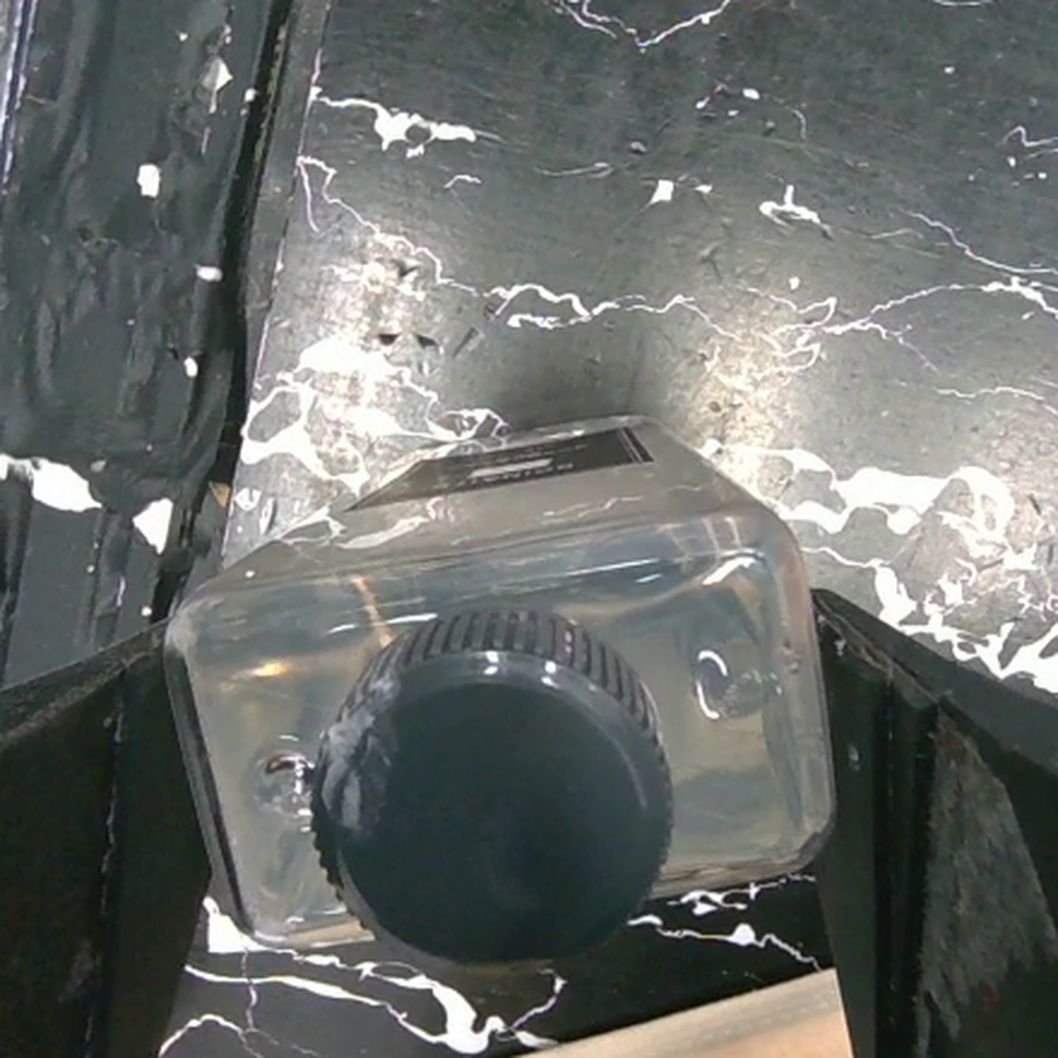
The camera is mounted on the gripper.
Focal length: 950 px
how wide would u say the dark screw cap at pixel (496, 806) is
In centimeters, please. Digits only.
3.4
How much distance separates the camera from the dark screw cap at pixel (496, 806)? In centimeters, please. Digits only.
8.8
